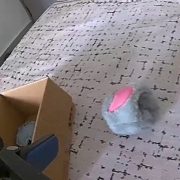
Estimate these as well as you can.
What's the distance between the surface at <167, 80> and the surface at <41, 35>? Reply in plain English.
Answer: Just about 49 cm.
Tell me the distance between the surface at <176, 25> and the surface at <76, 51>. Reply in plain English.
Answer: I get 28 cm.
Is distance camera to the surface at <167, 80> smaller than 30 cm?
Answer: No.
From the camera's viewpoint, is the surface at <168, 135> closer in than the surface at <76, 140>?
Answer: Yes.
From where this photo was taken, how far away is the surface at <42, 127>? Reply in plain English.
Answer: It's 33 cm away.
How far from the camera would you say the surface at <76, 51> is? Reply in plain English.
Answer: Looks like 58 cm.
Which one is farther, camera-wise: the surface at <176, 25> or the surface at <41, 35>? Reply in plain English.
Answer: The surface at <41, 35> is further.
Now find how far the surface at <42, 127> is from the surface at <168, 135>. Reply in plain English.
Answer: I'd say 21 cm.
